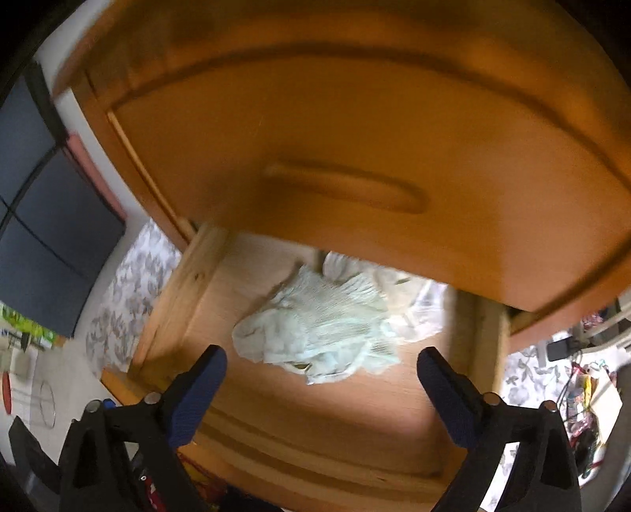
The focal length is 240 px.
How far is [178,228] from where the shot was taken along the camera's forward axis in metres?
0.242

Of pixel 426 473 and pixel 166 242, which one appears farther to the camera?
pixel 166 242

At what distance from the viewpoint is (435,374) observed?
3.46 inches

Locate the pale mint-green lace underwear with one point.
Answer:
(316, 335)

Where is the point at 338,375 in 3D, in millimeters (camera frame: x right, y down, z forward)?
(20, 102, 235)

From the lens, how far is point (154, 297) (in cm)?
49.2

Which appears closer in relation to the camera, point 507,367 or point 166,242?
point 507,367

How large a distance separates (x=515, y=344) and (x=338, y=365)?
0.661ft

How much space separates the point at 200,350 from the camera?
261mm

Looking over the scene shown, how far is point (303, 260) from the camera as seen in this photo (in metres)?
0.308

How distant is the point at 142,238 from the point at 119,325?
10.83 inches

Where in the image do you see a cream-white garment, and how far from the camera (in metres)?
(410, 299), 0.242 metres

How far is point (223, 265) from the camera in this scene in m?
0.313

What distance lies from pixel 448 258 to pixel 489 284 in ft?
0.147

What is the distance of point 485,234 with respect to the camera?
114 mm

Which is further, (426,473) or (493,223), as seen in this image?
(426,473)

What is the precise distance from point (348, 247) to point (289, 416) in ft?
0.607

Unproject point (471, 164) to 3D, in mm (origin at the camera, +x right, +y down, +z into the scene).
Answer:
(67, -50, 83)

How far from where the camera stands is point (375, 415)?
22.2 centimetres
